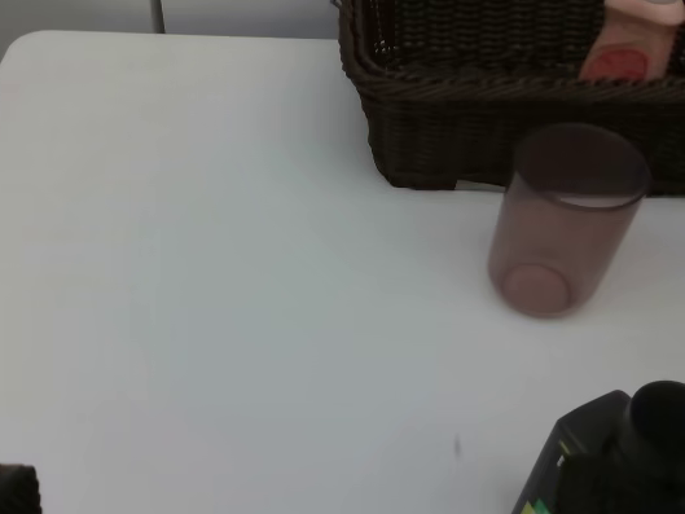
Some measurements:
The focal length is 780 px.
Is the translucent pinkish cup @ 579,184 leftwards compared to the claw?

No

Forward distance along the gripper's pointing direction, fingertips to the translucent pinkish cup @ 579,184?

About 28.8 cm

